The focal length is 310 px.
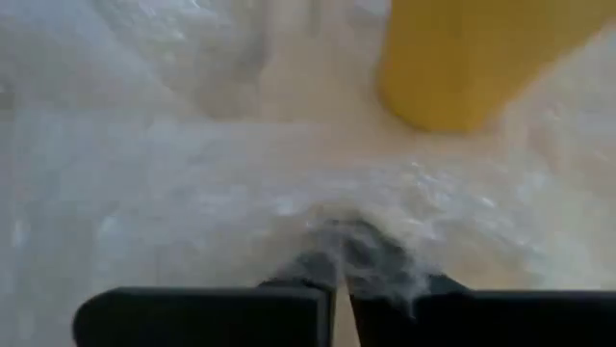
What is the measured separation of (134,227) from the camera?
145 millimetres

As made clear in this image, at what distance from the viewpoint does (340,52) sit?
0.653 feet

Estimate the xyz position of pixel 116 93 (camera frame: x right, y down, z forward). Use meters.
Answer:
(-0.110, -0.047, 0.175)

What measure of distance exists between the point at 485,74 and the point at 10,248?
0.729 feet

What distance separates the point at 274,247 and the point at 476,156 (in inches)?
4.62

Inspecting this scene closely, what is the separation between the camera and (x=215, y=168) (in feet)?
0.526

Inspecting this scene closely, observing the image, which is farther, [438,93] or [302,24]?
[302,24]

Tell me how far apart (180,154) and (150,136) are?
0.020m

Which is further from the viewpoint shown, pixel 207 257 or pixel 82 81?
pixel 82 81

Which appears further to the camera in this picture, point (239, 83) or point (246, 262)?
point (239, 83)

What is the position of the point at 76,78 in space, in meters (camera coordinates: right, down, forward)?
(-0.139, -0.058, 0.182)

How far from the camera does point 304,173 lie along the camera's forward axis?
0.531 feet

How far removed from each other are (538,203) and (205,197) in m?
0.167

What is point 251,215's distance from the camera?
150mm

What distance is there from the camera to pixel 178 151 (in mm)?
162

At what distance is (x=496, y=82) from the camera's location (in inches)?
5.32

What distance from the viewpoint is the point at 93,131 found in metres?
0.164

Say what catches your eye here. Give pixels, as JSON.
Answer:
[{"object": "bubble wrap", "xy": [339, 241]}]
